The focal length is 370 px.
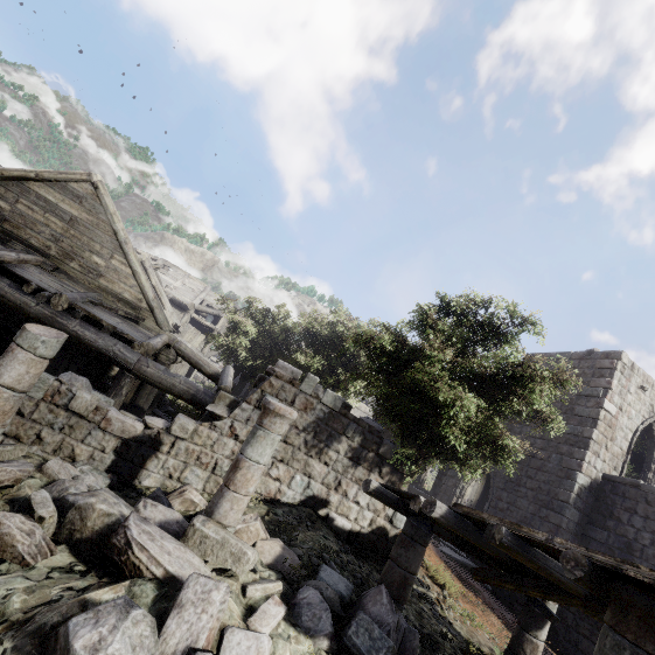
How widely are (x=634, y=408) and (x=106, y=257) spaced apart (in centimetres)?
1978

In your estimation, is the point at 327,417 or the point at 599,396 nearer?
the point at 327,417

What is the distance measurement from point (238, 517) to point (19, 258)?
919cm

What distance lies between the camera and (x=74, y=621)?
309 centimetres

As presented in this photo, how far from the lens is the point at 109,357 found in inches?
367

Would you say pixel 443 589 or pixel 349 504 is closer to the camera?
pixel 349 504

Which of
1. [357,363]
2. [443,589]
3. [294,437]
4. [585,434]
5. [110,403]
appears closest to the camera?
[110,403]

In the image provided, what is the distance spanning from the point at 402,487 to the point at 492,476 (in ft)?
28.4

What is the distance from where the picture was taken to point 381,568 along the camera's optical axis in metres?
8.91

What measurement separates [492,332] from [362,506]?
5.89 metres

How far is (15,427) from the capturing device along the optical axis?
6.70 meters

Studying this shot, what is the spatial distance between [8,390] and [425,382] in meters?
7.47

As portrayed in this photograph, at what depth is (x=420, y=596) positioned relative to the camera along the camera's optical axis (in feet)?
28.9

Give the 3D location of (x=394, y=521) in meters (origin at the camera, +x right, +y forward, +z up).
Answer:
(1.67, 9.38, -4.96)

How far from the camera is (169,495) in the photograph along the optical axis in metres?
6.89

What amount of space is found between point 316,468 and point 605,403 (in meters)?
11.7

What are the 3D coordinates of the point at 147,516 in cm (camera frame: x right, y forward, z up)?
(-272, 547, -287)

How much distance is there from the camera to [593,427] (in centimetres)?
1388

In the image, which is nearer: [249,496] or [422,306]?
[249,496]

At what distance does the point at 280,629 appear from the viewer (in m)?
4.40

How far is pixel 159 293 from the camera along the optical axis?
67.2ft

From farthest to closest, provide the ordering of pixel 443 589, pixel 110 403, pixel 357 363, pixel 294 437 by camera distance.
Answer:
pixel 357 363
pixel 443 589
pixel 294 437
pixel 110 403

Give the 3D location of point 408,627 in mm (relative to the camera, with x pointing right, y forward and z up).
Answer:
(1226, 5614, -4617)
